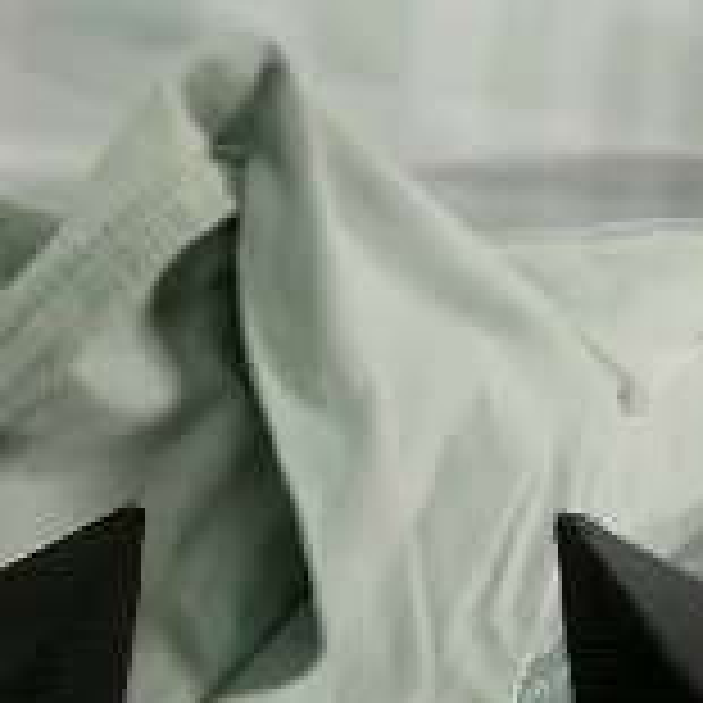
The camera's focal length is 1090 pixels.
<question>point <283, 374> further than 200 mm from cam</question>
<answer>yes</answer>
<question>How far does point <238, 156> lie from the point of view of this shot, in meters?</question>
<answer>about 0.240 m</answer>
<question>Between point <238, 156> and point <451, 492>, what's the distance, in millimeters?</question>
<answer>about 135 mm</answer>
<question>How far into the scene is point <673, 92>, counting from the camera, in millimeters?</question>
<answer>about 434 mm</answer>
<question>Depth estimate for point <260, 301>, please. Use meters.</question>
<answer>about 0.252 m</answer>
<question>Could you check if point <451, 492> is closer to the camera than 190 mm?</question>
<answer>no</answer>
